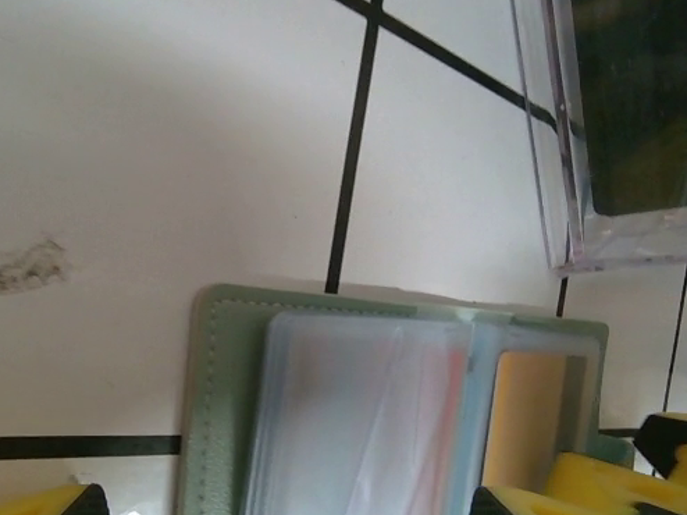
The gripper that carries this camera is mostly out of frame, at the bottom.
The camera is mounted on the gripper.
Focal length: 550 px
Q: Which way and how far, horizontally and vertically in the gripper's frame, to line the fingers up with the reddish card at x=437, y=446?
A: right by 4.1cm, down by 2.7cm
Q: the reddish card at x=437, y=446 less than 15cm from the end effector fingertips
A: yes
